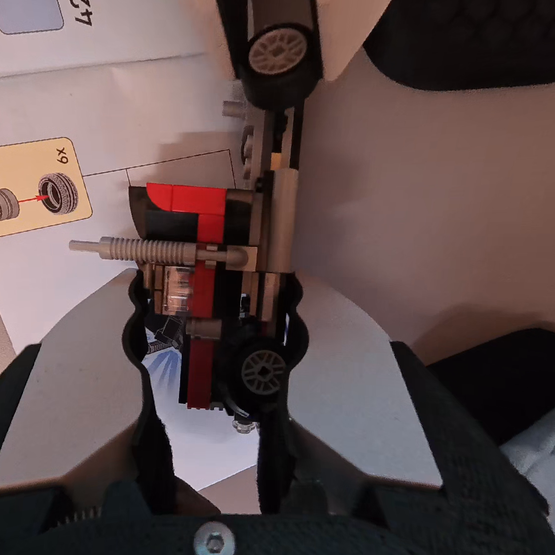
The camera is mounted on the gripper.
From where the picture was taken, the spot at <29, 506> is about 49 mm away.
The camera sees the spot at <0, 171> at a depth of 117 mm.
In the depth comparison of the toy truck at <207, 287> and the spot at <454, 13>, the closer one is the toy truck at <207, 287>.
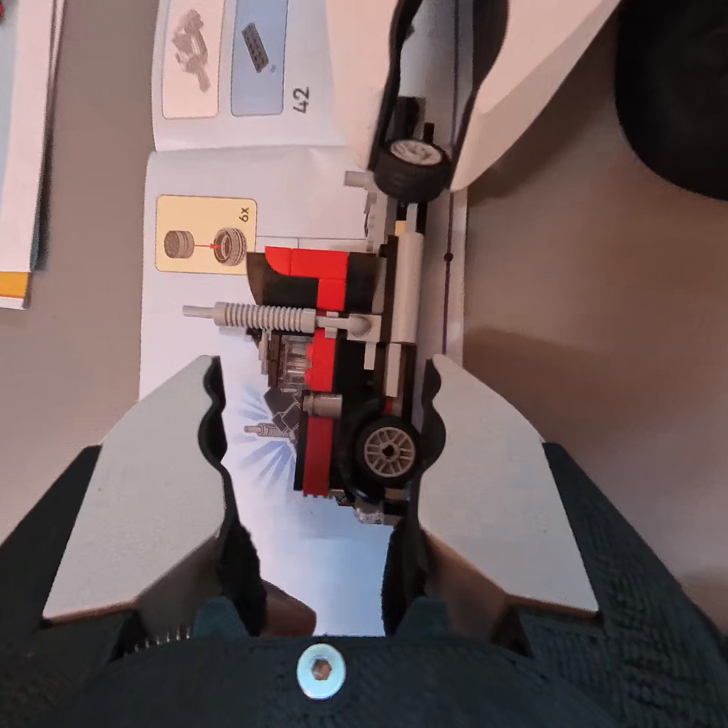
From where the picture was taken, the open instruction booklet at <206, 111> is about 170 mm away.
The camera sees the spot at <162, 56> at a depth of 172 mm.
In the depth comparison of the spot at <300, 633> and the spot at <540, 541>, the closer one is the spot at <540, 541>.
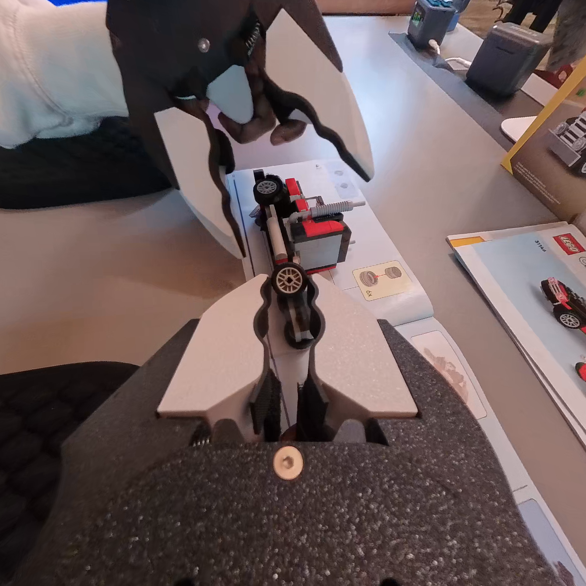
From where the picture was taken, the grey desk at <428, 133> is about 306 mm away.
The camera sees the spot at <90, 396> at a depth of 127 mm.
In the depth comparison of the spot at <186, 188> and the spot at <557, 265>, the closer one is the spot at <186, 188>.
